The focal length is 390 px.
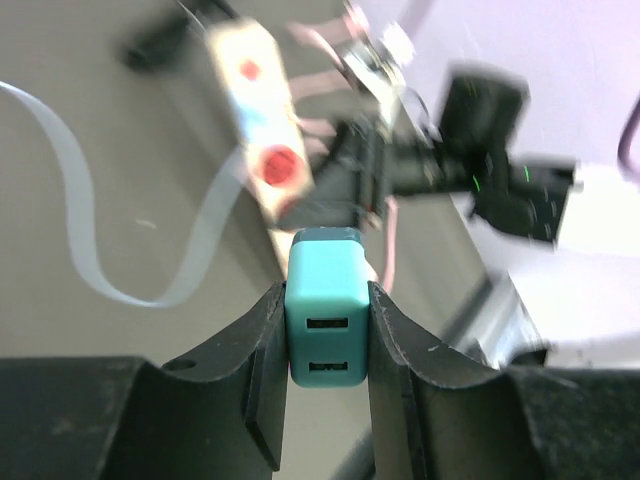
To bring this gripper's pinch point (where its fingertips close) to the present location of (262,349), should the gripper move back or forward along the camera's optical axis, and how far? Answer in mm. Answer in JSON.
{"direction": "back", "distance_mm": 62}

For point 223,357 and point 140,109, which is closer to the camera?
point 223,357

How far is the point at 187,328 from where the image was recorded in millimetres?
340

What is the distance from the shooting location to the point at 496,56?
24.97 inches

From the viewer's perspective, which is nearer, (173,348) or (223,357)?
(223,357)

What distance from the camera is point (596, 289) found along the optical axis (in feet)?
2.229

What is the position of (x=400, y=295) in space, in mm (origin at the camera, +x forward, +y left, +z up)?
(541, -104, -76)

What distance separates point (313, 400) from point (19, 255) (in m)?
0.286

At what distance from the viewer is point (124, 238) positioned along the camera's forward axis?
32.8 centimetres

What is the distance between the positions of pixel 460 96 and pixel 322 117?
0.249m

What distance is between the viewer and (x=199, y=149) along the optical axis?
40.1 centimetres

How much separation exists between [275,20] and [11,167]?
39.7cm

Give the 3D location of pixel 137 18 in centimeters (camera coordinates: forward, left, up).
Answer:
(40.1, 19.5, 23.1)

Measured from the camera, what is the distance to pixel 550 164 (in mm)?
365

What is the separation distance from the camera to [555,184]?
0.332 metres

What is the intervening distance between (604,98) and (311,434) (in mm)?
612

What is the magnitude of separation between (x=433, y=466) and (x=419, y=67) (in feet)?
2.506

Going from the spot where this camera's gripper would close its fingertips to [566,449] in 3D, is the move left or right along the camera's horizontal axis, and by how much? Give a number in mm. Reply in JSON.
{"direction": "right", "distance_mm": 17}

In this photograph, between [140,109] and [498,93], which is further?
[140,109]

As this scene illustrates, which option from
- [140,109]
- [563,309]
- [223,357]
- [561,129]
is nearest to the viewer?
[223,357]

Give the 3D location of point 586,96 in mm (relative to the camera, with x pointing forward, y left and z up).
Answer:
(580, -393, 217)

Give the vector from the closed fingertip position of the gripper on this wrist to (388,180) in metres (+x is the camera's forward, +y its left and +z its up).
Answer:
(0.194, -0.055, 0.072)

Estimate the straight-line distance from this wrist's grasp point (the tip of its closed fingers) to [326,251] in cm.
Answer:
2.2

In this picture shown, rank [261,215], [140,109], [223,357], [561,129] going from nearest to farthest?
1. [223,357]
2. [140,109]
3. [261,215]
4. [561,129]

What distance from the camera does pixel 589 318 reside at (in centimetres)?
70.5

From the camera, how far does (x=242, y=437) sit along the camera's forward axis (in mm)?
70

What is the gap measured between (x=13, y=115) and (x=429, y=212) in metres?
0.547
